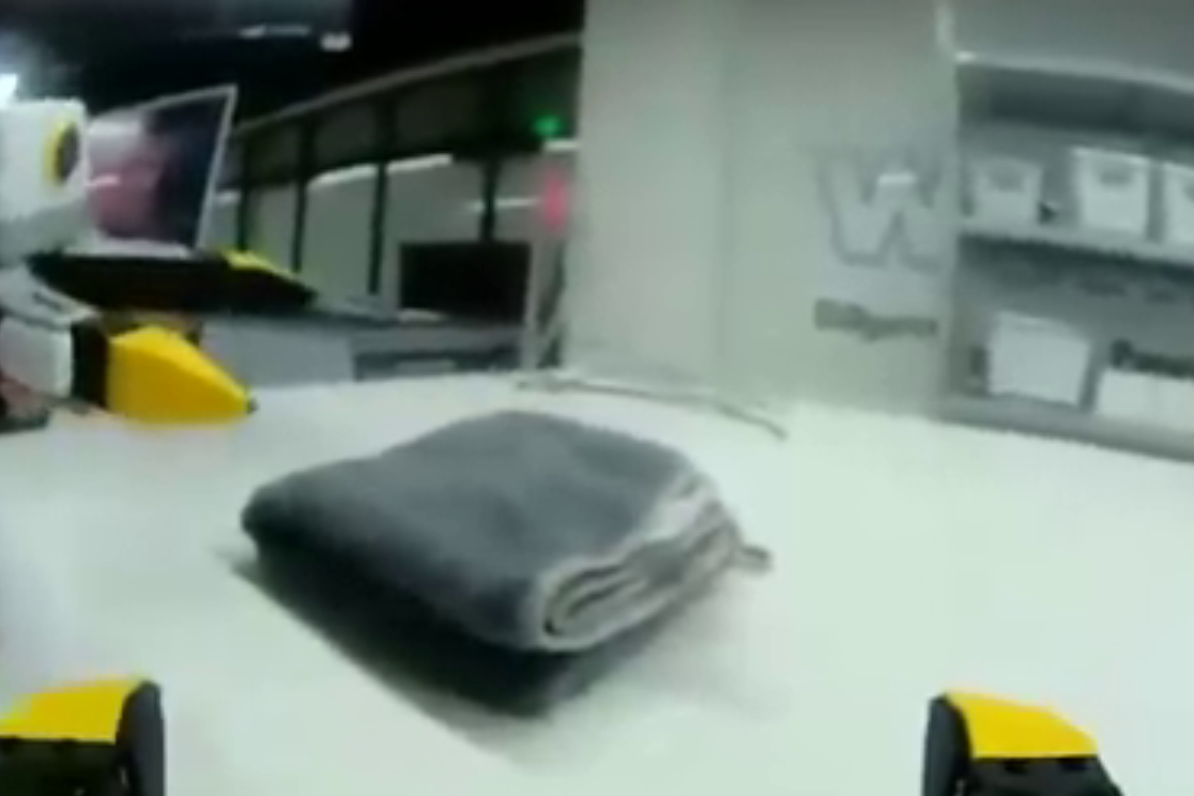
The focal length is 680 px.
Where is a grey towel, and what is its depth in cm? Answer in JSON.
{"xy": [540, 534], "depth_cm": 24.9}
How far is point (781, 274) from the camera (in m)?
2.73
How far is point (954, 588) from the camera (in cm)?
32.0
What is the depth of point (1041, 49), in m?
1.97
